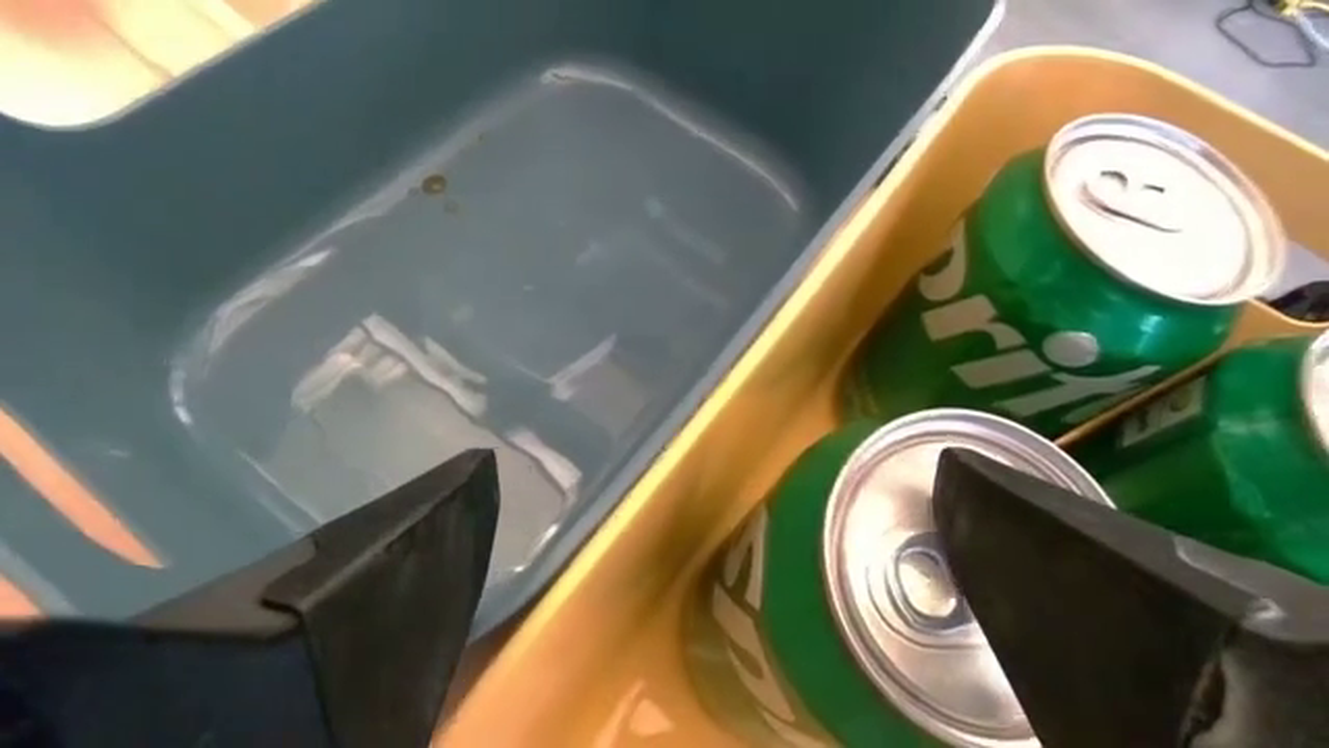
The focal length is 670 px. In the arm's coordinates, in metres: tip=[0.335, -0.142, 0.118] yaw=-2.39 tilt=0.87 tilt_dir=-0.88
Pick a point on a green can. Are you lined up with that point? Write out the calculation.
Green can: at (925, 551)
Going straight down, the gripper lands at: (667, 611)
Offset right in the image: about 0.034 m
Offset up in the image: about -0.008 m, ignoring height (the point only appears above the landing spot because of the viewpoint)
Image right, in the arm's axes = (cos(yaw), sin(yaw)) = (cos(-2.39), sin(-2.39)) = (-0.731, -0.683)
Image up, in the arm's axes = (-sin(yaw), cos(yaw)) = (0.683, -0.731)
Move = offset right * image right + offset up * image up = 0.034 * (-0.731, -0.683) + (-0.008) * (0.683, -0.731) = (-0.030, -0.017) m
New position = tip + move = (0.335, -0.142) + (-0.030, -0.017) = (0.305, -0.159) m
Length of the move = sqrt((-0.030)^2 + (-0.017)^2) = 0.034 m
Lined up (within 0.02 m)? 0.034 >= 0.02, so no
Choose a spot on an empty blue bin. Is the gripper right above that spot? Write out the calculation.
Empty blue bin: at (518, 312)
Going straight down, the gripper lands at: (667, 611)
Offset right in the image: about -0.058 m
Offset up in the image: about 0.111 m
Image right, in the arm's axes = (cos(yaw), sin(yaw)) = (cos(-2.39), sin(-2.39)) = (-0.731, -0.683)
Image up, in the arm's axes = (-sin(yaw), cos(yaw)) = (0.683, -0.731)
Move = offset right * image right + offset up * image up = -0.058 * (-0.731, -0.683) + 0.111 * (0.683, -0.731) = (0.118, -0.042) m
New position = tip + move = (0.335, -0.142) + (0.118, -0.042) = (0.453, -0.184) m
Length of the move = sqrt(0.118^2 + (-0.042)^2) = 0.125 m
Lined up (within 0.02 m)? 0.125 >= 0.02, so no
